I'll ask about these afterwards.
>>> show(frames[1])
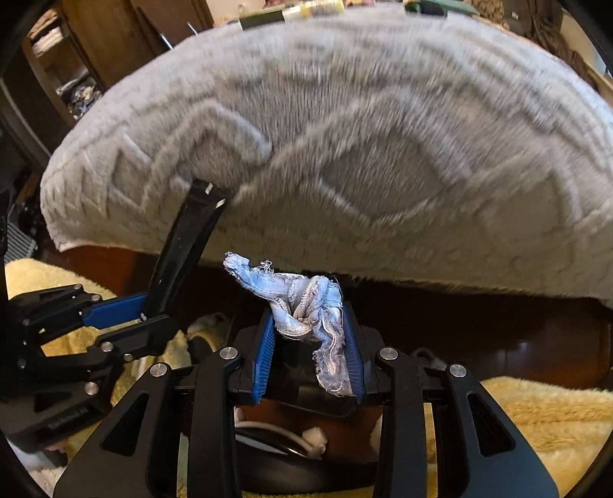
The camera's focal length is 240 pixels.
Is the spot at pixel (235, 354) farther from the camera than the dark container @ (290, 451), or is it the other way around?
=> dark container @ (290, 451)
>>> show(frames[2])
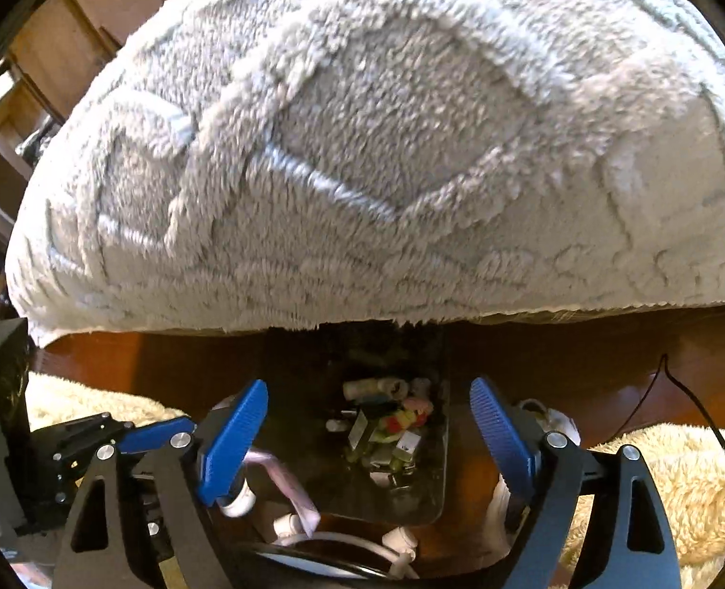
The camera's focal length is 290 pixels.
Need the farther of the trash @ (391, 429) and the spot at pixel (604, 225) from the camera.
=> trash @ (391, 429)
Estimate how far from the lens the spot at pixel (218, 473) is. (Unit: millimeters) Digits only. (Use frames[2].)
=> 69
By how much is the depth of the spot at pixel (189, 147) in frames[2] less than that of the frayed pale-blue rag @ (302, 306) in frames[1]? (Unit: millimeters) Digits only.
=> 40
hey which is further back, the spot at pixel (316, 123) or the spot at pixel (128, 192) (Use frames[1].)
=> spot at pixel (128, 192)
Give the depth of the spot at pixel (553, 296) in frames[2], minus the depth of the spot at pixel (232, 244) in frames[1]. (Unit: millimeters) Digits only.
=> -70
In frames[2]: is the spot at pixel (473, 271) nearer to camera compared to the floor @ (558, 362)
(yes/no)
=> Yes.
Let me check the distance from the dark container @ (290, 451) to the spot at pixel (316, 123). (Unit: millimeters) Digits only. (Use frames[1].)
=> 406
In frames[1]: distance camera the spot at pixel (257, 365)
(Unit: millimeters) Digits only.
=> 77
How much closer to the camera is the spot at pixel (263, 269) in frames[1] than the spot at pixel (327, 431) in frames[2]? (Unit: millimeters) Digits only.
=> 291
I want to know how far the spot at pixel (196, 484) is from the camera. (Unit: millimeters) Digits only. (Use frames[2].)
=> 59
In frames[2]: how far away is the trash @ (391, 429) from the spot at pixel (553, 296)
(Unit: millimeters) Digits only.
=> 333
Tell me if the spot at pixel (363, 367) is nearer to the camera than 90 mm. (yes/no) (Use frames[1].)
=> Yes.
